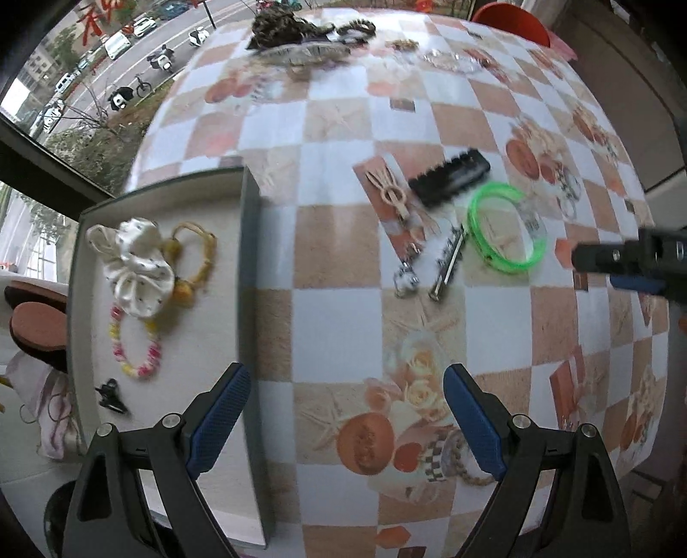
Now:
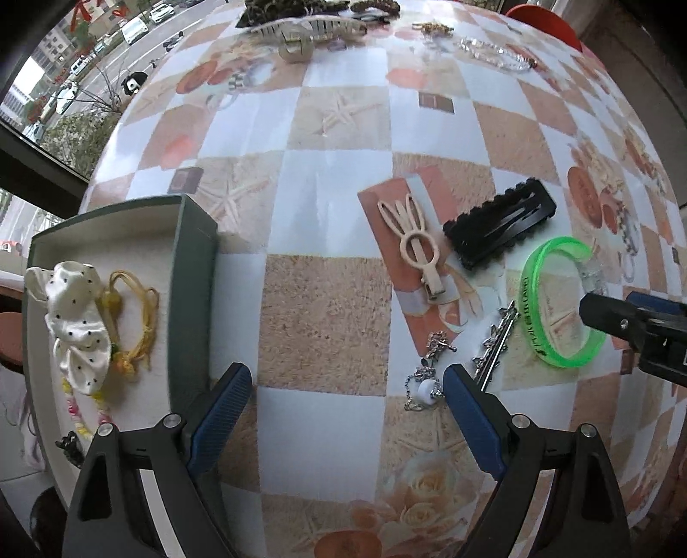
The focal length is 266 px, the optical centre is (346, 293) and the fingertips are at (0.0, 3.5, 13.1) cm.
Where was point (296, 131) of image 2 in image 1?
[307, 130]
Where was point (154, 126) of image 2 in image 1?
[192, 127]
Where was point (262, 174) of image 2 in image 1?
[288, 159]
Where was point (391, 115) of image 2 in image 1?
[371, 116]
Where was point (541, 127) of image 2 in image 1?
[485, 114]
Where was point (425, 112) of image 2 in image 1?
[394, 112]
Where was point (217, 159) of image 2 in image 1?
[252, 150]
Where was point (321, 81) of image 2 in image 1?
[320, 95]
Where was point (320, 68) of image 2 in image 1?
[319, 84]
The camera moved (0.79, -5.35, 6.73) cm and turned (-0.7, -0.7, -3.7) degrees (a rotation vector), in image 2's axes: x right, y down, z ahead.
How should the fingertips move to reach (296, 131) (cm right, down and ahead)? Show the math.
Same point in image 1: (307, 130)
Lens distortion: significant, but it mostly cancels in the depth
Without the rotation = (307, 130) rotated by (0.7, 0.7, 3.7) degrees = (321, 124)
Parallax in x = 321 − 296 = 25 px
Pixels from centre = 321 − 346 = -25 px
Depth = (focal length × move right − pixels from centre × move ahead) ÷ parallax = (266 × 0.79 − (-25) × 6.73) ÷ 25 = (210.14 − (-168.25)) ÷ 25 = 378.39 ÷ 25 = 15.1 cm
Right of the camera ≈ -3.3 cm
Down from the camera ≈ -10.8 cm
Offset = (right, down, depth) − fingertips = (-3.3, -10.8, 15.1) − (0.0, 3.5, 13.1) = (-3.3, -14.3, 2.0) cm
Would the fingertips close on that exact spot? no
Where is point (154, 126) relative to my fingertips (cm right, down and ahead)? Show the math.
Same point in image 1: (192, 127)
Lens distortion: too large to triangulate
Depth by eye ≈ 14.7 cm
Right of the camera ≈ -16.3 cm
Down from the camera ≈ -14.2 cm
Offset = (right, down, depth) − fingertips = (-16.3, -14.2, 14.7) − (0.0, 3.5, 13.1) = (-16.3, -17.7, 1.6) cm
Would the fingertips close on that exact spot? no
